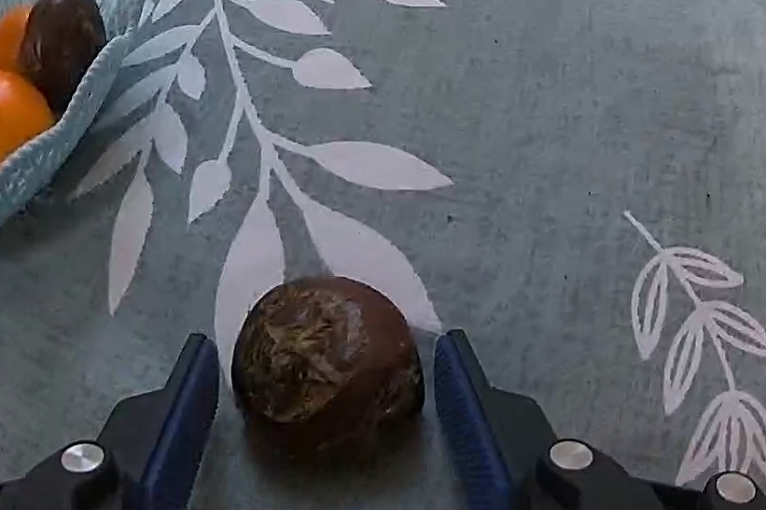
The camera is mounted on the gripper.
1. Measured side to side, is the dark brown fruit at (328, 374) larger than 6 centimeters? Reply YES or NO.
NO
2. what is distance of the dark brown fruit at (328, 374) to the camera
10.4 centimeters
